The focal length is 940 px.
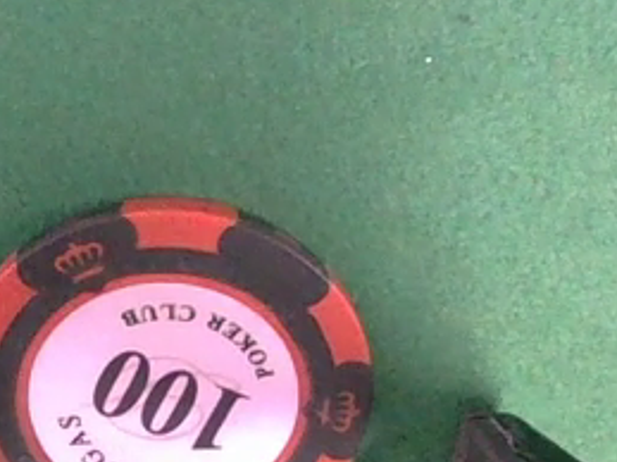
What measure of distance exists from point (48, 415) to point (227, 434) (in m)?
0.017

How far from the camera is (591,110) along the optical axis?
0.086 m

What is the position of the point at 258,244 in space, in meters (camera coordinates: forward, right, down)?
(0.085, -0.005, 0.001)

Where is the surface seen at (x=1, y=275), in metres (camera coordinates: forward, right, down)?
(0.083, -0.028, 0.004)

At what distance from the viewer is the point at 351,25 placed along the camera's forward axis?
3.13 inches

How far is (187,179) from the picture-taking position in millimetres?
84

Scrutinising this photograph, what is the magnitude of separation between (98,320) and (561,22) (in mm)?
49

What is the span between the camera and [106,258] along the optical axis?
0.273 feet

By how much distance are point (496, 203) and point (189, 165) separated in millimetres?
29

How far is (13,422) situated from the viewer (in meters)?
0.089

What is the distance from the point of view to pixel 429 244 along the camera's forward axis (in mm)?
90

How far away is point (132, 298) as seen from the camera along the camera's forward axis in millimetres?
85

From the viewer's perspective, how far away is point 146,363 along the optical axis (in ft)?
0.289

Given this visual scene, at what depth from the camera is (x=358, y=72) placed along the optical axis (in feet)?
0.267

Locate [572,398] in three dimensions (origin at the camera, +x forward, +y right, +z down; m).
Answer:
(0.100, 0.026, 0.017)

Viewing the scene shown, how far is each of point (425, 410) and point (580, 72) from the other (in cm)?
3.7

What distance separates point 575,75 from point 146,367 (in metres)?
0.047
